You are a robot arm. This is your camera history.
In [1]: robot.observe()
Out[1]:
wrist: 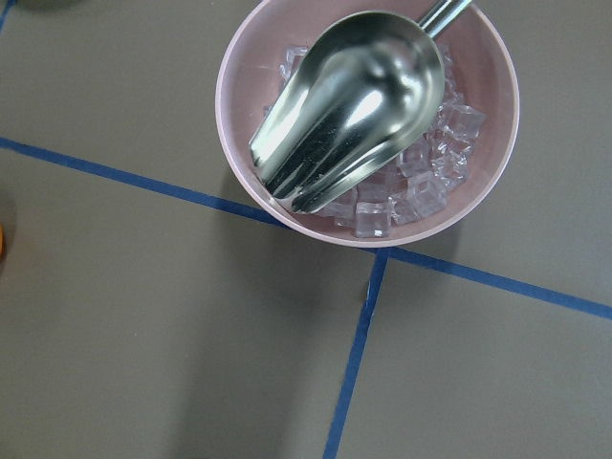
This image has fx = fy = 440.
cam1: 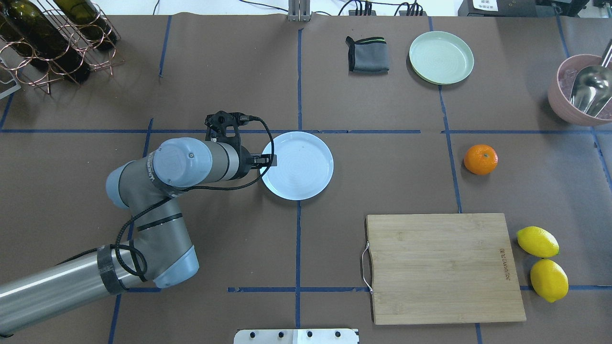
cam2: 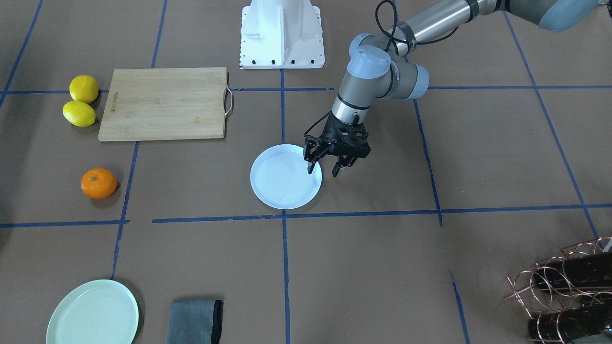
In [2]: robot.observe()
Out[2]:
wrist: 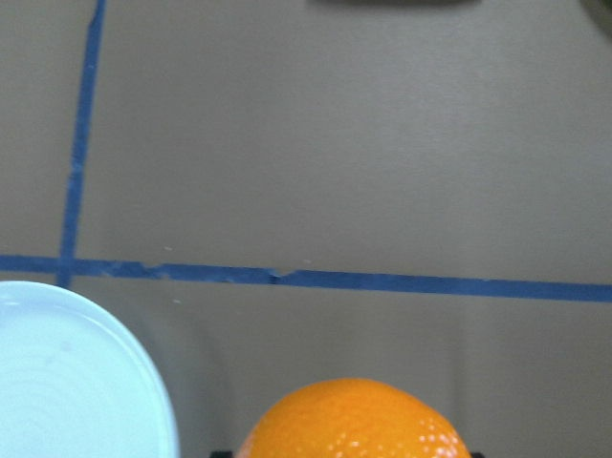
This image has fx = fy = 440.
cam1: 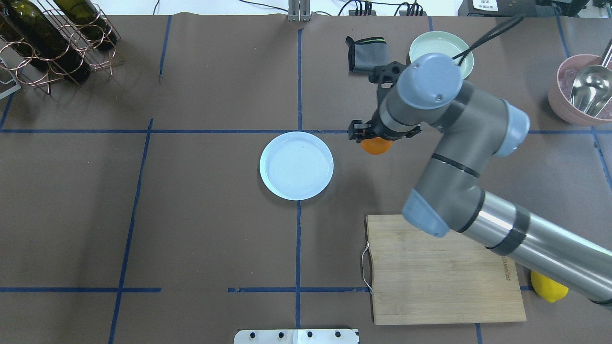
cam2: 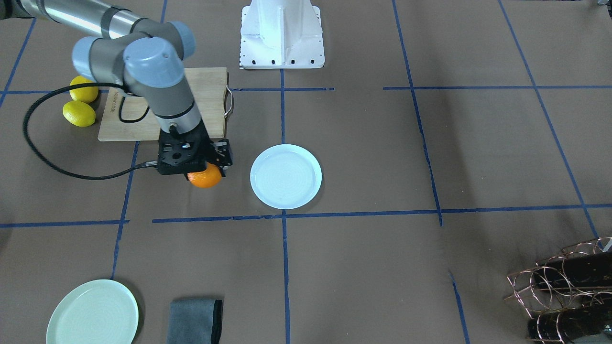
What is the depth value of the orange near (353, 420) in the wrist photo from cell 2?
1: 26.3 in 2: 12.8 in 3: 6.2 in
3

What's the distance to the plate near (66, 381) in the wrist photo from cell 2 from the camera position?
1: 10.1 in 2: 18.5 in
1

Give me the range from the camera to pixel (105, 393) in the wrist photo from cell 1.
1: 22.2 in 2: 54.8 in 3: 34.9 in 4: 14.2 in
4

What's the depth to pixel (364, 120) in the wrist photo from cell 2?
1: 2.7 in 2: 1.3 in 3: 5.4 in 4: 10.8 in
4

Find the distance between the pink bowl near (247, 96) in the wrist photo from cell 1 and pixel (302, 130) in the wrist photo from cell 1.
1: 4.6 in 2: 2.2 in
2

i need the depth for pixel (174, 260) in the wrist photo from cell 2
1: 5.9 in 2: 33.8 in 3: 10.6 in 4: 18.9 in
3

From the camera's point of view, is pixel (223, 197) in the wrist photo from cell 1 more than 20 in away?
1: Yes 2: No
2

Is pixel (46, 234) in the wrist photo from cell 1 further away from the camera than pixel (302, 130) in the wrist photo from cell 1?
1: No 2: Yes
2

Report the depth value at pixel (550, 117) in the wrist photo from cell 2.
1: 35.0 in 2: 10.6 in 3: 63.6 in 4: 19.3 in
2

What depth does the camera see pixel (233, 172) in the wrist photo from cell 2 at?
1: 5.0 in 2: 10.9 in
2

